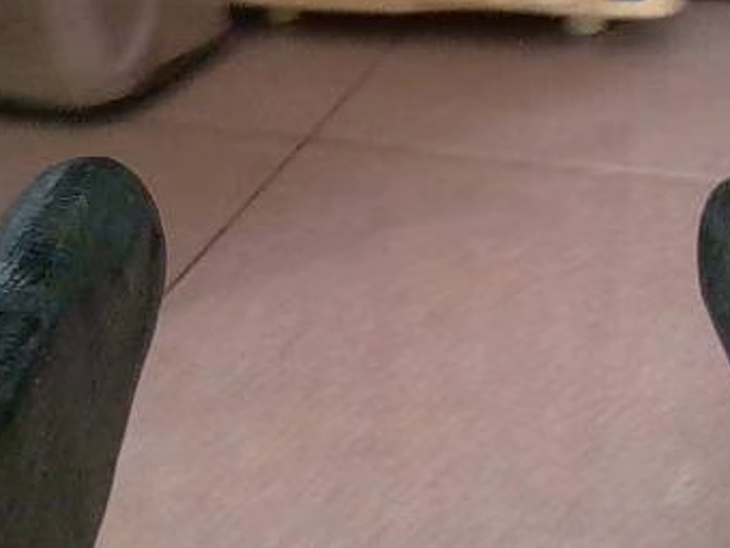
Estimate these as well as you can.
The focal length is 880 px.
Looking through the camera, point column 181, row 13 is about 0.36 metres away.
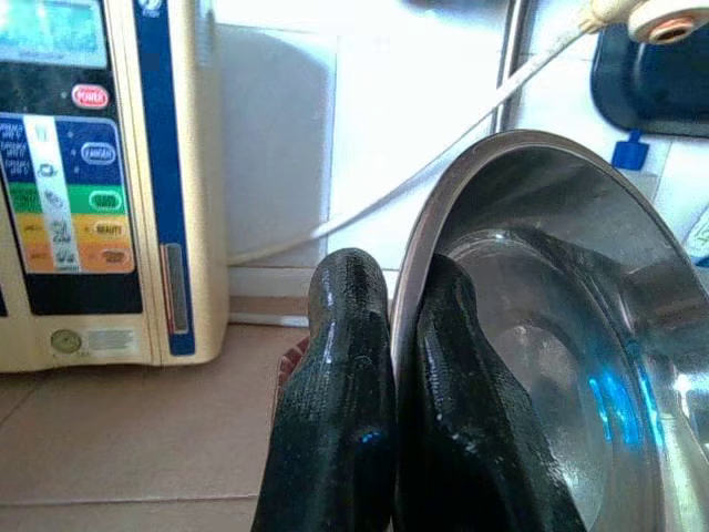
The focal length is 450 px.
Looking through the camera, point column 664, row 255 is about 0.18 metres away.
